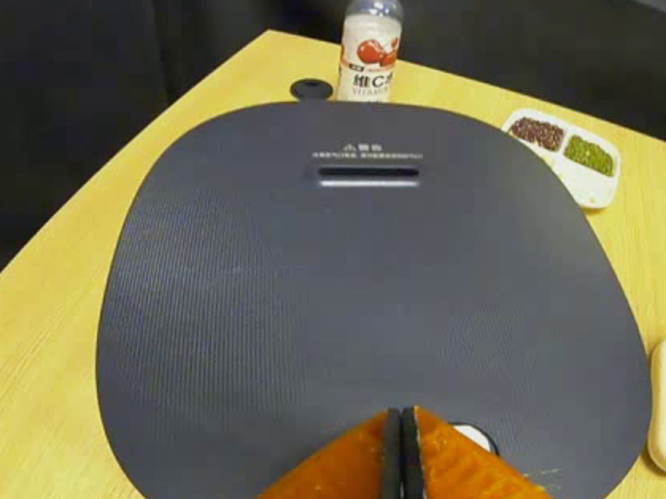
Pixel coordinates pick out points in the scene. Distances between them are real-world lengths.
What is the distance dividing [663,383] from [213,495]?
320mm

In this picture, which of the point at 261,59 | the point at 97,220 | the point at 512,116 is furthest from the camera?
the point at 261,59

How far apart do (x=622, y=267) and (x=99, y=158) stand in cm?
90.0

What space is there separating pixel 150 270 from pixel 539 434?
0.149 metres

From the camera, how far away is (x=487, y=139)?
0.715 feet

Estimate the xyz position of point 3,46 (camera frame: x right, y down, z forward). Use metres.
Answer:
(-0.533, -0.329, 0.605)

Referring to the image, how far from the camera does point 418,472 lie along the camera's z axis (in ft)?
0.363

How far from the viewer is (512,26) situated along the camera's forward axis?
64.4 centimetres

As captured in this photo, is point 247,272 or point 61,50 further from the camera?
point 61,50

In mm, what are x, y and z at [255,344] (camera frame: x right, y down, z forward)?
(-26, 36, 165)

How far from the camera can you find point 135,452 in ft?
0.466

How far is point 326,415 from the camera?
15.3cm

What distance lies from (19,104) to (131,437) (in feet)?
2.584

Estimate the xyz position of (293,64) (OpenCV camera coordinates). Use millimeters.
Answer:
(-63, -288, 660)

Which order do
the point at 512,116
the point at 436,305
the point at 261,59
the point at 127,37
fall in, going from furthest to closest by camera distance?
the point at 127,37 > the point at 261,59 > the point at 512,116 > the point at 436,305

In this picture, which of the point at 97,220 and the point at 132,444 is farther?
the point at 97,220

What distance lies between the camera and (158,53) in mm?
854

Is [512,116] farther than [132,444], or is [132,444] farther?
[512,116]

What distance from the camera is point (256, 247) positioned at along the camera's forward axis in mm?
184

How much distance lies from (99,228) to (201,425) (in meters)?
0.343

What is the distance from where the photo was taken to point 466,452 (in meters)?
0.118

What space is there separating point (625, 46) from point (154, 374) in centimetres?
76.3

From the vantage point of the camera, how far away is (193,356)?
0.161 metres
